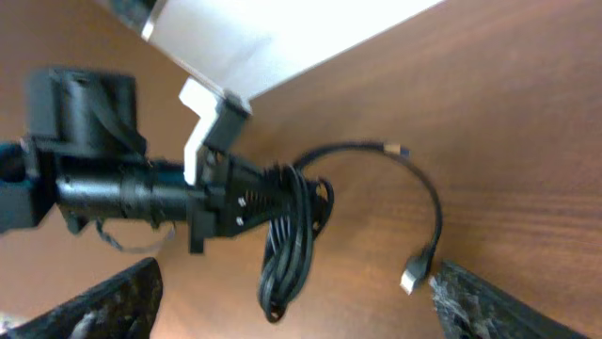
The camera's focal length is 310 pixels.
In this wrist-cam shot, is the small plug on the left or the right side of the fingers?
Right
With 8 centimeters more along my pointing direction, would I still be short of the small plug?
Yep
